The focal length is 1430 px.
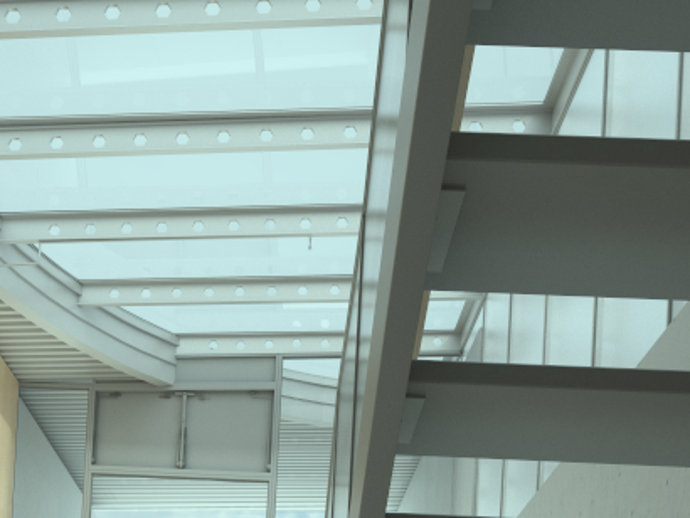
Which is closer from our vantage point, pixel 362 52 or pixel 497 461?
pixel 362 52

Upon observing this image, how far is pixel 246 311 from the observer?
50.3ft

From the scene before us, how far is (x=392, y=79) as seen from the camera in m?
2.97

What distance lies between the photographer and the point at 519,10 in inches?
83.4

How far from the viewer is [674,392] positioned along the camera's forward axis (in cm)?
255

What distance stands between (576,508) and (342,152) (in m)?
4.10

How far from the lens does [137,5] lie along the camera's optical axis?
9.58 meters

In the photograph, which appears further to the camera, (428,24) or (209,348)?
(209,348)

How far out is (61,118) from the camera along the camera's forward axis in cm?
1109

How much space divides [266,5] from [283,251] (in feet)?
13.6

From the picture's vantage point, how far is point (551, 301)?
34.9 ft

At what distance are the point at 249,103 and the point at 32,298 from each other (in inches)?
134

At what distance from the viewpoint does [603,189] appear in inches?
87.2

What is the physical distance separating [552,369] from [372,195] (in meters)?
1.07

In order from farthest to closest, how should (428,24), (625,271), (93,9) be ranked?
(93,9), (625,271), (428,24)

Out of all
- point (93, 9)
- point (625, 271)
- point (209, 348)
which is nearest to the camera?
point (625, 271)

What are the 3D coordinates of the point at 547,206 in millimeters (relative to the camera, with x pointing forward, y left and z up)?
(2269, -292, 66)

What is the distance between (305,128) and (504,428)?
28.2 feet

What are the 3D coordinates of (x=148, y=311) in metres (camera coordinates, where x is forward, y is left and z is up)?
(15.24, 1.99, -0.50)

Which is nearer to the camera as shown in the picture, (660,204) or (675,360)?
(660,204)

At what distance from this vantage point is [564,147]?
7.06 ft

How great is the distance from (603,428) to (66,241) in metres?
10.3

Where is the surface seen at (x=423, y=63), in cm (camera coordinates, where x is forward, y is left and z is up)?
(194, -9, 22)
